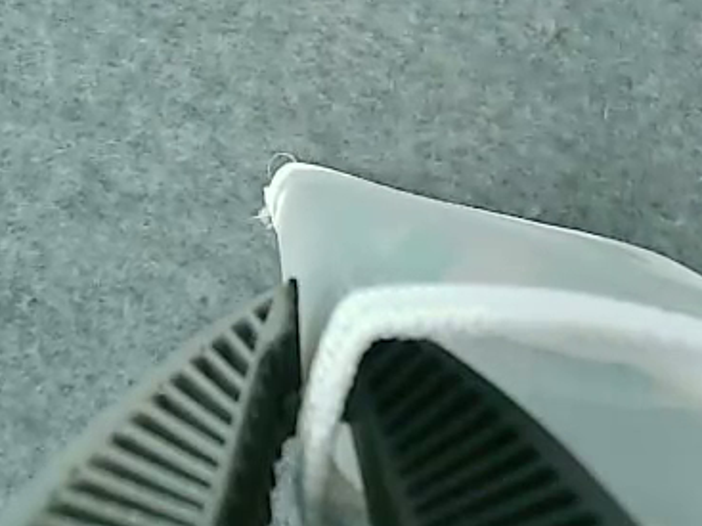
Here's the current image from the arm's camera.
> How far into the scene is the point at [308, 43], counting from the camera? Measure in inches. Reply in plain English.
Close to 13.3 inches.
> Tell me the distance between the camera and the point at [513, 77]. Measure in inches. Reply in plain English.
The point at [513, 77] sits about 13.7 inches away.
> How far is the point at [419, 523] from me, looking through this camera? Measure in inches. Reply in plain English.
Roughly 3.6 inches from the viewpoint.
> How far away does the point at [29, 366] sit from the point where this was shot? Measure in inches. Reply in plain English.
Maybe 11.7 inches.
